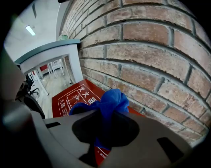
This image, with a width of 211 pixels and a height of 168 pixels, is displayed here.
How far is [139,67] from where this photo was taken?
0.109 meters

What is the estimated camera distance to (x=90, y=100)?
14.3 centimetres

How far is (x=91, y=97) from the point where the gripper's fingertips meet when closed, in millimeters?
62

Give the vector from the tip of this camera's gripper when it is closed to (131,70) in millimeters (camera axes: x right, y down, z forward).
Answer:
(77, -91, 23)

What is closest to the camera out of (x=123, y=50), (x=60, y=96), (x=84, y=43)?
(x=123, y=50)

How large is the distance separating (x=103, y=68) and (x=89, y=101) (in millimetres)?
139

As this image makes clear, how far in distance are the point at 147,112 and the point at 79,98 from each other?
0.799ft

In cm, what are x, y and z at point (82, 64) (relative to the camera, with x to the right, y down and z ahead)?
(-16.7, -14.1, 31.9)

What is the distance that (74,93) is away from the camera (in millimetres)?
167

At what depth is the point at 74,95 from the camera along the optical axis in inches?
6.28

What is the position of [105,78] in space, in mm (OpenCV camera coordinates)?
(-2, -27, 216)

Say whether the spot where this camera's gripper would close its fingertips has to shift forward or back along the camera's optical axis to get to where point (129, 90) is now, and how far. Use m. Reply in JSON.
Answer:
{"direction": "forward", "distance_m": 0.053}

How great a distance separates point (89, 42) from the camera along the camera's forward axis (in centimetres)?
18.5

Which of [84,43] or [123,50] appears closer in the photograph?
[123,50]

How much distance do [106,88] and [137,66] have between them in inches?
6.66

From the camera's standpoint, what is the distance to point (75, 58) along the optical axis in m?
0.249

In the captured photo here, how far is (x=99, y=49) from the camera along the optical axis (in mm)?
170

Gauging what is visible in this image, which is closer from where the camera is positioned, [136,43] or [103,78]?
[136,43]

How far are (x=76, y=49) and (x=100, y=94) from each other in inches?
11.46

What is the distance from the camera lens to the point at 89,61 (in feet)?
0.806

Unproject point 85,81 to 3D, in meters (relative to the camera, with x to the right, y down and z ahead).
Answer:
(-0.101, -0.015, 0.229)

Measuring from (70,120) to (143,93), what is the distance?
0.174 metres

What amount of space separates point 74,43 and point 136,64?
322 mm

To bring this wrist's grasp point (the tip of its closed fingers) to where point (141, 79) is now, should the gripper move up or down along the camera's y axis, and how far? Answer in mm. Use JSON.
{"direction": "up", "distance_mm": 65}

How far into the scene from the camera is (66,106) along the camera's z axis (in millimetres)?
124

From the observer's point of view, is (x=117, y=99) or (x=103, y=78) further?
(x=103, y=78)

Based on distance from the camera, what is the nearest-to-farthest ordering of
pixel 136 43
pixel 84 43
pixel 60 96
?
pixel 136 43
pixel 60 96
pixel 84 43
